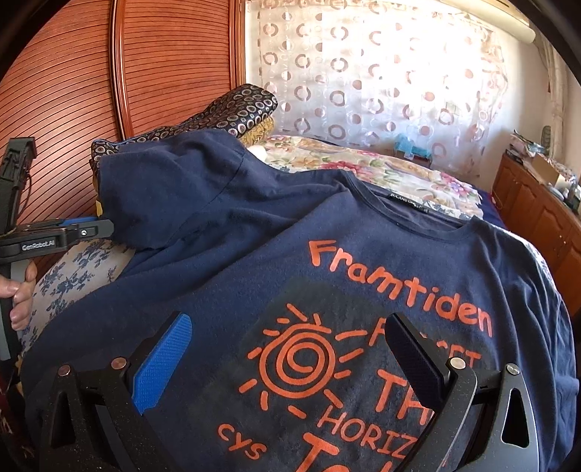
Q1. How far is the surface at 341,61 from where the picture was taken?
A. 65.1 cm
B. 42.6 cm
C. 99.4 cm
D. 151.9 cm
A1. D.

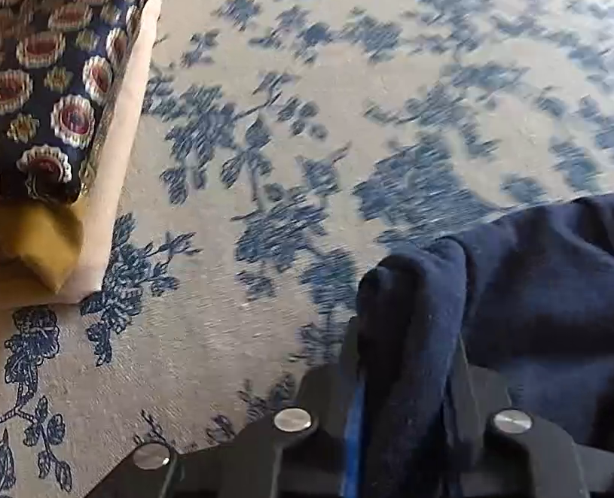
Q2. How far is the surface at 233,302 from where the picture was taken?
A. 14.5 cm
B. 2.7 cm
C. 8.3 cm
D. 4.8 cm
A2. A.

